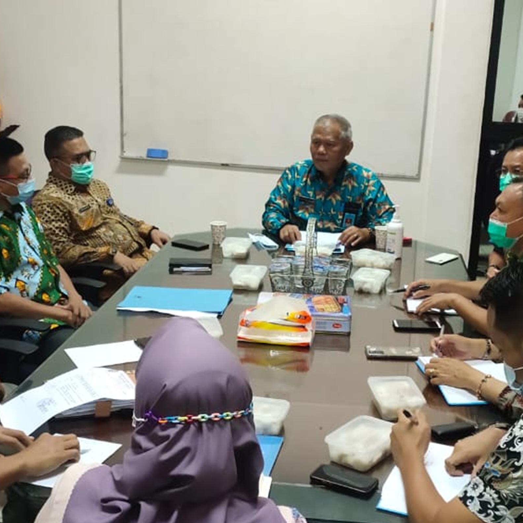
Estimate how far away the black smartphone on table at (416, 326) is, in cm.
195.9
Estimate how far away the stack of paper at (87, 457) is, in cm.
129.2
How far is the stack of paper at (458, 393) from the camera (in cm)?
153.5
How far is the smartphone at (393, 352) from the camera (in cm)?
174.0
